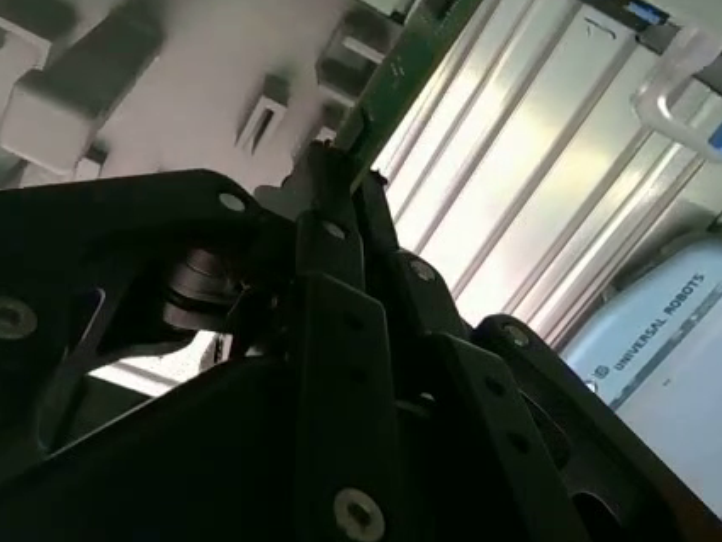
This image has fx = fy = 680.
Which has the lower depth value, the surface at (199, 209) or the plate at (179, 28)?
the surface at (199, 209)
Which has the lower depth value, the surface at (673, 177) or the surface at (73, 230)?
the surface at (73, 230)
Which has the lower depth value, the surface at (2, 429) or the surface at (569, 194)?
the surface at (2, 429)
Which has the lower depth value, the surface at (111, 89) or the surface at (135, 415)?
the surface at (135, 415)
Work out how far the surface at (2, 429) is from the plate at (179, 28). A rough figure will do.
31cm
